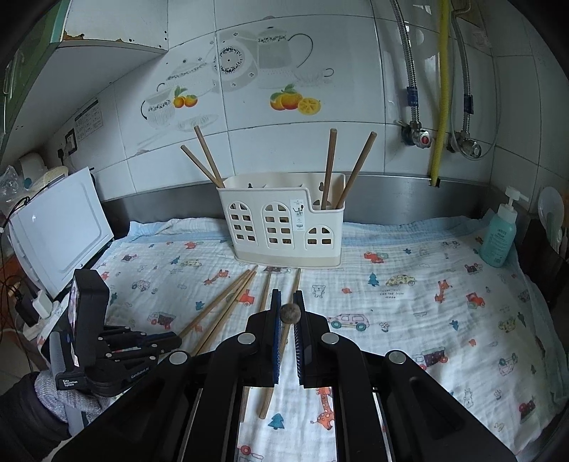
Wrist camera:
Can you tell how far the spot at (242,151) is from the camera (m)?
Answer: 0.442 m
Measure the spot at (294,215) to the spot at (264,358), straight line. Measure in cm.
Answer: 25.4 cm
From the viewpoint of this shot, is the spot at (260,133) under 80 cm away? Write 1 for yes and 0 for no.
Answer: 1
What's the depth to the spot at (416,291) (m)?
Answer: 0.283 m
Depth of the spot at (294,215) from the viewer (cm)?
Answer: 31.3 cm
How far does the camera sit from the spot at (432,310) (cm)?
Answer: 25.0 cm
